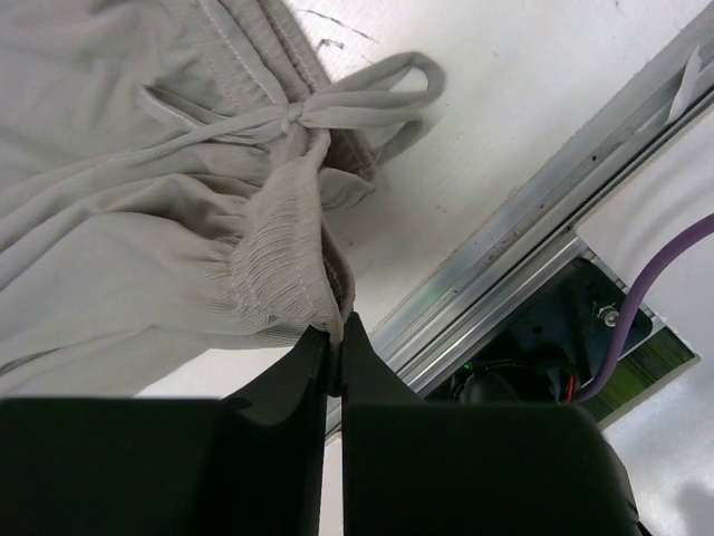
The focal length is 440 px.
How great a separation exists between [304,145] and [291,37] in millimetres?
53

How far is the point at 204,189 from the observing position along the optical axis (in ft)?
0.754

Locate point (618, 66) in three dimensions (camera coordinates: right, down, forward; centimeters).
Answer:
(13.1, -10.4, 21.6)

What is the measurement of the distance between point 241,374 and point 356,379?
0.226 m

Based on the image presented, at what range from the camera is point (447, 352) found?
287mm

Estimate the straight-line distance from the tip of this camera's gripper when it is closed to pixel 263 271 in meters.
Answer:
0.033

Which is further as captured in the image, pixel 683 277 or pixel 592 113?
pixel 683 277

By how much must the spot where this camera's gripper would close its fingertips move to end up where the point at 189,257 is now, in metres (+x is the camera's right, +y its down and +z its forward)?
(-0.076, -0.025, 0.065)

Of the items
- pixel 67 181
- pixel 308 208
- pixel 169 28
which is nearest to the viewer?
pixel 308 208

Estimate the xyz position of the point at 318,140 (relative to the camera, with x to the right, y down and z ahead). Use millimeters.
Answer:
(-20, -68, 222)

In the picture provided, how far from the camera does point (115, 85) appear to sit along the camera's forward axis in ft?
0.742

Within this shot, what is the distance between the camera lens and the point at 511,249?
0.268 metres

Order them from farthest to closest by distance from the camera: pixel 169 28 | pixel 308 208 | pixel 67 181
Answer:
1. pixel 67 181
2. pixel 169 28
3. pixel 308 208

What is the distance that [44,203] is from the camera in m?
0.239

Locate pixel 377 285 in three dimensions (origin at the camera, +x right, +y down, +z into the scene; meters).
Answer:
(0.012, 0.006, 0.268)

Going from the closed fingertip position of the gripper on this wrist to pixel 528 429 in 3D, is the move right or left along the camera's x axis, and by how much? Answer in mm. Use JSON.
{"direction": "right", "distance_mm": 19}

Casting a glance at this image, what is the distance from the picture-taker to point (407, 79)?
0.222 m

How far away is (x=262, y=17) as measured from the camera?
0.212m

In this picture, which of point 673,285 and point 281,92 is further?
point 673,285

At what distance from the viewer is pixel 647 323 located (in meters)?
0.267

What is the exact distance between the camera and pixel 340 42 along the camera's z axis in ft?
0.710

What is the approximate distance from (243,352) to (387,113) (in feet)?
0.573

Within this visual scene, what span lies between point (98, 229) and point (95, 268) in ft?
0.079

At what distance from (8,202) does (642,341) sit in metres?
0.386

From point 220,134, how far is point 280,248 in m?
0.108

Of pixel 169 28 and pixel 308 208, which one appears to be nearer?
pixel 308 208

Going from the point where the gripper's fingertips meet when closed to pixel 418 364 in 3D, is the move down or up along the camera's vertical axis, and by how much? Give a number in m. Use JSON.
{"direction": "down", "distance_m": 0.044}
